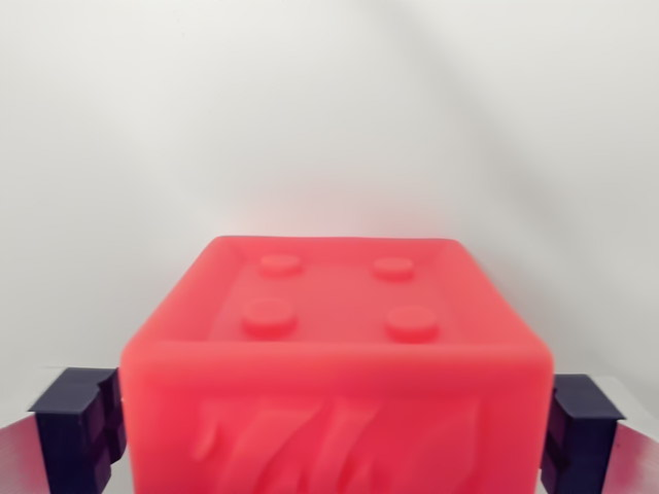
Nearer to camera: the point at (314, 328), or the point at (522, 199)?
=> The point at (314, 328)
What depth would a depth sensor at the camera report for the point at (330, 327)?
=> Around 7.6 cm
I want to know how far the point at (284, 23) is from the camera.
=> Around 9.7 cm
